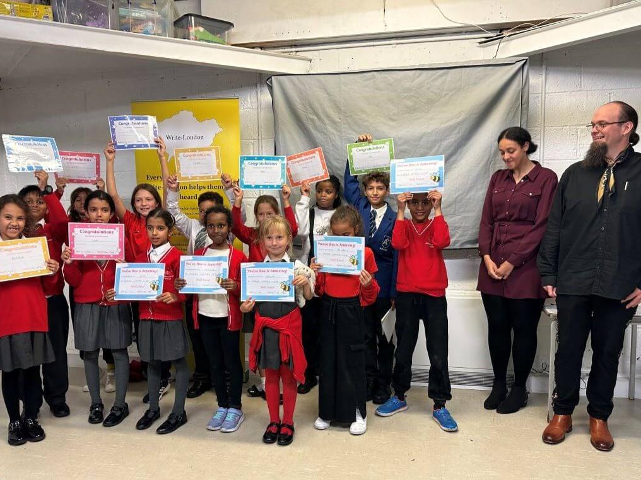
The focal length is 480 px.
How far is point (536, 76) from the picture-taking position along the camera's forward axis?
319 centimetres

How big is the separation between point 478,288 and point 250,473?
162 cm

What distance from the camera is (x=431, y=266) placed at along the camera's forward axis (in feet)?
8.52

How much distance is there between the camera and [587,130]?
10.3 ft

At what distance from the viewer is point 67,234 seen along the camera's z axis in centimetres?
282

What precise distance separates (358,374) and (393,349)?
51cm

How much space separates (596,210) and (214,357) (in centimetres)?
207

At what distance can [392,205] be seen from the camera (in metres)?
3.25

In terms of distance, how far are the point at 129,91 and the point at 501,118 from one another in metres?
2.71

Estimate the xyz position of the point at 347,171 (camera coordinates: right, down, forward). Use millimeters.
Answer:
(176, -447, 3087)

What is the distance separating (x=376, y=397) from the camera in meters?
2.88

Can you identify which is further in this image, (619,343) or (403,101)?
(403,101)

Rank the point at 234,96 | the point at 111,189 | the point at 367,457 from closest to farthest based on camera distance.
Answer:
the point at 367,457
the point at 111,189
the point at 234,96

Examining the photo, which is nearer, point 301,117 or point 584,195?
point 584,195

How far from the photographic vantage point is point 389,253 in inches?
111

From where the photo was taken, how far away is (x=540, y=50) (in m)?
2.99

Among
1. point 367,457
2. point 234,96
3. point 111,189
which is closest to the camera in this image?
point 367,457

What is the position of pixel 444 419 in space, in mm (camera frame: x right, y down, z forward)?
(670, 974, 2605)

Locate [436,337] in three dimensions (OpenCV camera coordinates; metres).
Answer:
(0.63, 0.53, 2.60)

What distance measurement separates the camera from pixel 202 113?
3.45 meters

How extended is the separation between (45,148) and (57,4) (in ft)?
3.30

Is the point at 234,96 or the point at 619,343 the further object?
the point at 234,96

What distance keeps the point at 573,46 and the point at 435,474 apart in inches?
108
